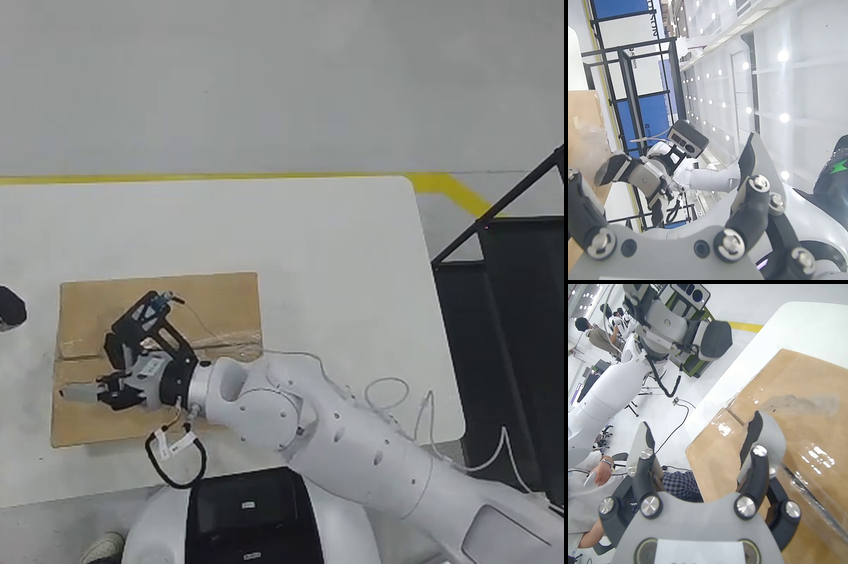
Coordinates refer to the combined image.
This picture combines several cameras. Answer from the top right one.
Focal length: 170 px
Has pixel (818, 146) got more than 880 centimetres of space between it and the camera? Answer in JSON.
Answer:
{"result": false}
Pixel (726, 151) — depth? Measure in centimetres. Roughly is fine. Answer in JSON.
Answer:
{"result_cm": 623}
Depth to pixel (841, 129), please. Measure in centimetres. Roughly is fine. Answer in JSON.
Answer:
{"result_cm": 403}
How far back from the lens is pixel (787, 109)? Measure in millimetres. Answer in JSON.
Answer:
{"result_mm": 4863}
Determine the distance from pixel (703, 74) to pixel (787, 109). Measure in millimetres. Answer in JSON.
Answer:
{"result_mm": 3065}
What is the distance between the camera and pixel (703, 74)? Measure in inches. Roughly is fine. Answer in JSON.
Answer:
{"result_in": 248}
